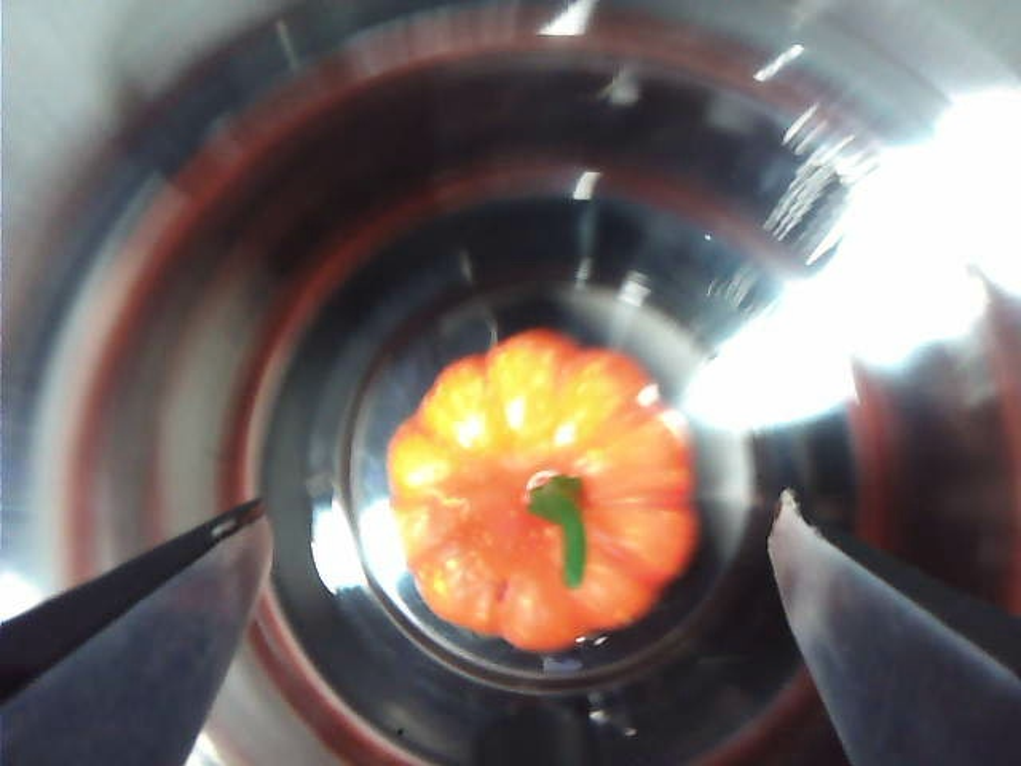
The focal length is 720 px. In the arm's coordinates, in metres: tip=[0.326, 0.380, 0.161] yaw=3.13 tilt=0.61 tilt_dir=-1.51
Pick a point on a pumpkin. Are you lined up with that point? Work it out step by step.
Pumpkin: at (538, 489)
Spot straight below the gripper: (528, 526)
Offset right in the picture ≈ 0.002 m
Offset up in the picture ≈ 0.008 m
Picture right, in the arm's axes = (cos(yaw), sin(yaw)) = (cos(3.13), sin(3.13)) = (-1.000, 0.012)
Picture up, in the arm's axes = (-sin(yaw), cos(yaw)) = (-0.012, -1.000)
Move = offset right × picture right + offset up × picture up = 0.002 × (-1.000, 0.012) + 0.008 × (-0.012, -1.000) = (-0.002, -0.008) m
Target = tip + move = (0.326, 0.380) + (-0.002, -0.008) = (0.324, 0.372) m
Length of the move = √((-0.002)² + (-0.008)²) = 0.008 m
Lined up (within 0.02 m)? 0.008 < 0.02, so yes
